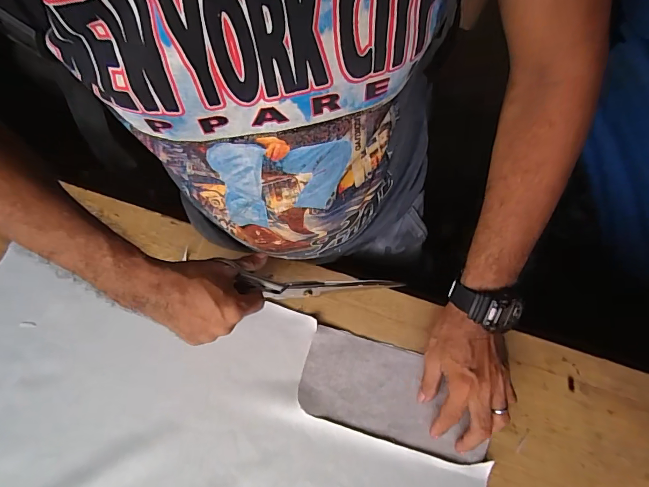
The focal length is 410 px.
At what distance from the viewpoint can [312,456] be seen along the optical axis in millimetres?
458

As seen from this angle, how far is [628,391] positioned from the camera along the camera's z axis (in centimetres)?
48.0

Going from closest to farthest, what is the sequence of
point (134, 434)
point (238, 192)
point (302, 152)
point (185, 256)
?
point (302, 152) → point (238, 192) → point (134, 434) → point (185, 256)

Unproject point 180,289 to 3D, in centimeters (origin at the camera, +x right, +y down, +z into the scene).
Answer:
(-14.3, 4.6, 40.5)

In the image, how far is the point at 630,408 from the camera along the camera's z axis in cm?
46.9

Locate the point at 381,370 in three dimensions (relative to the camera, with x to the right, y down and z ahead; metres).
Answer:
(0.071, 0.158, 0.495)

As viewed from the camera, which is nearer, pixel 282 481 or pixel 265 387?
pixel 282 481

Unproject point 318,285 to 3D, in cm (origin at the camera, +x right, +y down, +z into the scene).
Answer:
(-0.8, 5.2, 48.7)

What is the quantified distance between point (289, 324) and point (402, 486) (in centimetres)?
22.7

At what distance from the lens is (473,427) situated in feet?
1.38

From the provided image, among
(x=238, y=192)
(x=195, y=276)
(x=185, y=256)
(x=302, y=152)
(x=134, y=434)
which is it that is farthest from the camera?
(x=185, y=256)

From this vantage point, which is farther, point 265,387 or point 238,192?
point 265,387

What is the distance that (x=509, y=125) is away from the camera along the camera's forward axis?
0.38 meters

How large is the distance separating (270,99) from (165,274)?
21.5cm

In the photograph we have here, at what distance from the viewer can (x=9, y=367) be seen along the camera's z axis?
50.8 centimetres

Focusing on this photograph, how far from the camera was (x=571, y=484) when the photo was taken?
0.44 m

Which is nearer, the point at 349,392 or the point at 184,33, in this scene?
the point at 184,33

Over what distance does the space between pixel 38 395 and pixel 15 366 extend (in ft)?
0.17

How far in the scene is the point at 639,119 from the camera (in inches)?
40.47

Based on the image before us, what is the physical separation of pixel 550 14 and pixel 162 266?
389 mm

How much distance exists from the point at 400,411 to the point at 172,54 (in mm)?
427

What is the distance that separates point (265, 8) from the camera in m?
0.22

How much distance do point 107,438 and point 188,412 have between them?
9.6 cm
